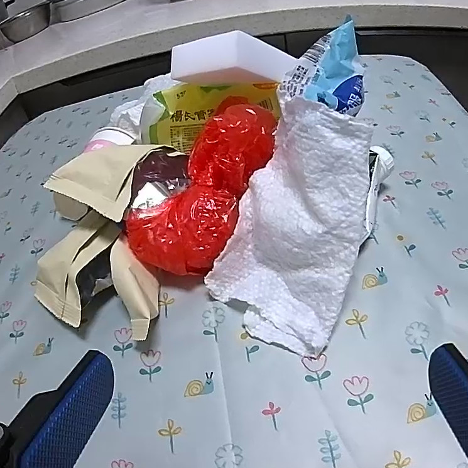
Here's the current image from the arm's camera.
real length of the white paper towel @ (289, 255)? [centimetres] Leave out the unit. 15.1
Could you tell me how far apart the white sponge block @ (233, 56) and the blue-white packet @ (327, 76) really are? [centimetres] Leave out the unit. 7.2
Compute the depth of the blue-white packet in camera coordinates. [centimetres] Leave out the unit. 27.1
